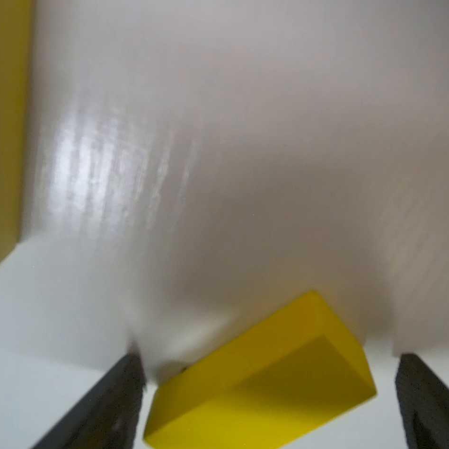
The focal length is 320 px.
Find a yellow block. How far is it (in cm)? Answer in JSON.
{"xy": [288, 374], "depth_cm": 8.1}
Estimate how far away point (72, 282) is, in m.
0.083
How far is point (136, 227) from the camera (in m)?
0.079
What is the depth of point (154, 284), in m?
0.086
